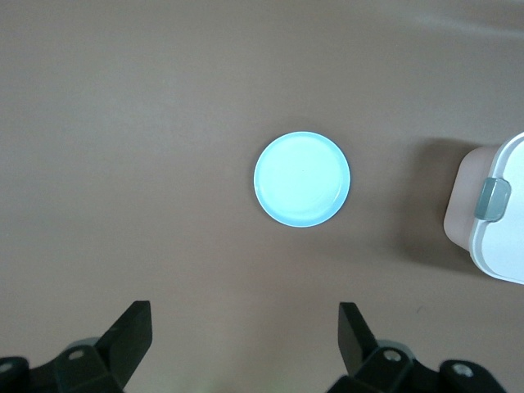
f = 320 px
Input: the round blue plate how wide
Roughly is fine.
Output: Roughly 189mm.
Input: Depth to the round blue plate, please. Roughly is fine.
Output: Close to 625mm.
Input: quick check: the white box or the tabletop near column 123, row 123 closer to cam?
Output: Looks like the white box.
